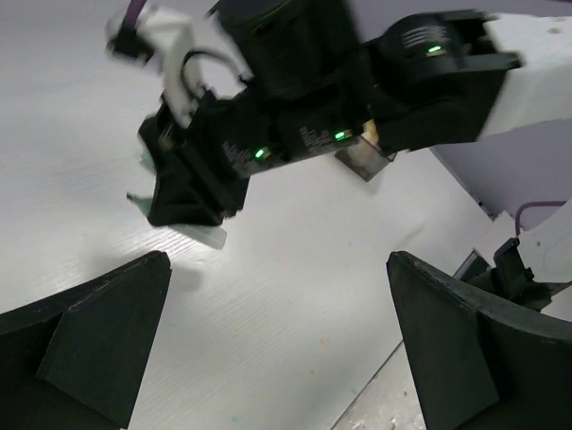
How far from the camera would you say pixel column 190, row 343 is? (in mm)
around 360 millimeters
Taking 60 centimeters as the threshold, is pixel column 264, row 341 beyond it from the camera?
no
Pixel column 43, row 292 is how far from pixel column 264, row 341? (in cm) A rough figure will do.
around 21 centimeters
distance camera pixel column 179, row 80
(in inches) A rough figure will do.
around 9 inches
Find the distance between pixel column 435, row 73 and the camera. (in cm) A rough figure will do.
around 19 centimeters
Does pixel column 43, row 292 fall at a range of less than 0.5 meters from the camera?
yes
